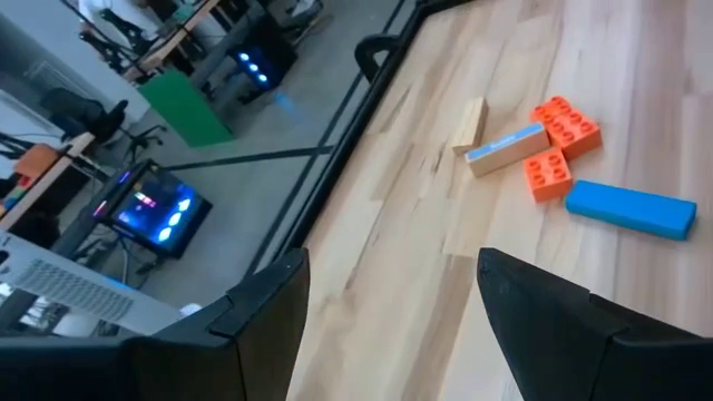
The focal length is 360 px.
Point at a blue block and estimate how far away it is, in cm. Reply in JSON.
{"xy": [657, 215], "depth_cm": 24.5}
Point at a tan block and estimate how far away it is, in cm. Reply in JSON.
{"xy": [516, 146], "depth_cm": 34.1}
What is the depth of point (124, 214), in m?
2.210
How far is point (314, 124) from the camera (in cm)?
251.7
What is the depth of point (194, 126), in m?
3.239
